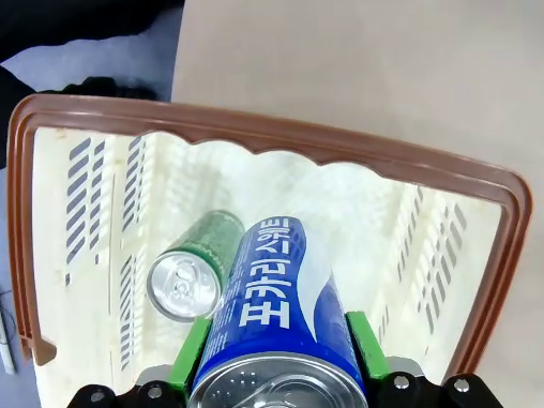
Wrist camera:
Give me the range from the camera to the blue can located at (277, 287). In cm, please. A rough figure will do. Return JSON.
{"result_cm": 13}
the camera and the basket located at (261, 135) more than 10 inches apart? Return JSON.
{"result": false}
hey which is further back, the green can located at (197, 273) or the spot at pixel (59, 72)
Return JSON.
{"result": "spot at pixel (59, 72)"}
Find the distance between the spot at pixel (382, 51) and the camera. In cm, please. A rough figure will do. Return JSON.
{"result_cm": 33}
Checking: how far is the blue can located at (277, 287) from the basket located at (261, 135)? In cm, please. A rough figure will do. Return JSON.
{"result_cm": 6}
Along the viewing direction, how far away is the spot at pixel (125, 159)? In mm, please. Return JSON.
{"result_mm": 292}
